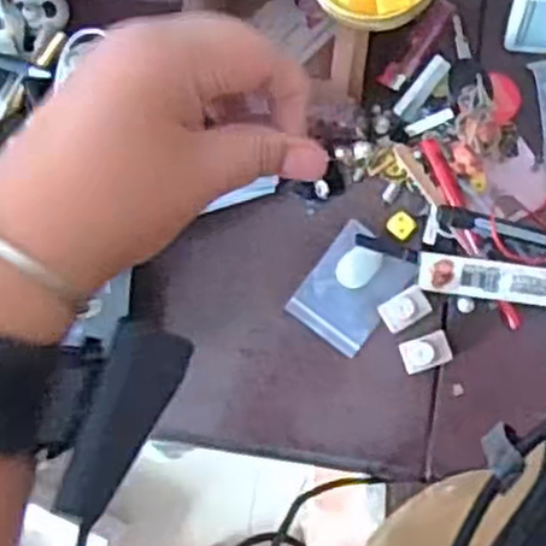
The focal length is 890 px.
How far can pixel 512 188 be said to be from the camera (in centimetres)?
61.1

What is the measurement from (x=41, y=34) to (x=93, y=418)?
44.1 cm

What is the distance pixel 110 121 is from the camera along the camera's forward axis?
303mm

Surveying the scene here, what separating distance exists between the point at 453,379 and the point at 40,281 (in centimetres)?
39.1

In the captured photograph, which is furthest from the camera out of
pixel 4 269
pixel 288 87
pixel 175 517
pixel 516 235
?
pixel 175 517

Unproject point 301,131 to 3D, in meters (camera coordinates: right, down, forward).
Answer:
(0.011, -0.055, 0.341)

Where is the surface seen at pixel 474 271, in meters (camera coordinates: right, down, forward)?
(0.134, -0.001, 0.584)

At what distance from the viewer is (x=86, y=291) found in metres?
0.308

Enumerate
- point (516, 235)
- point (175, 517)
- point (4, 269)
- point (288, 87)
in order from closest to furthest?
point (4, 269)
point (288, 87)
point (516, 235)
point (175, 517)

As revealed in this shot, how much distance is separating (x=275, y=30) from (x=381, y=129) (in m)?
0.105

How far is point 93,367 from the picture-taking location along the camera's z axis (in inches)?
12.66

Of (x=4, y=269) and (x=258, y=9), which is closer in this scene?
(x=4, y=269)

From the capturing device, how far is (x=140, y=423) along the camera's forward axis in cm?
32.4

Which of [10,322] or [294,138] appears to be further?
[294,138]

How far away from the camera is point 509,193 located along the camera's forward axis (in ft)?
2.008

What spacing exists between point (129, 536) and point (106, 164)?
1096mm

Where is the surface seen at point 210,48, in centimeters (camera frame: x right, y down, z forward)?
(-2.2, -8.0, 31.1)

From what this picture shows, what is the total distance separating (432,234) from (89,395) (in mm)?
343

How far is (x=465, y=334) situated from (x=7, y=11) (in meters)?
0.414

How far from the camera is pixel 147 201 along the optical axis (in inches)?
12.36

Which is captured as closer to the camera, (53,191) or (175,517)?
(53,191)

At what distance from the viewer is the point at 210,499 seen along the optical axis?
132.4cm

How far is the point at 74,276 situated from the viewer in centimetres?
30.3
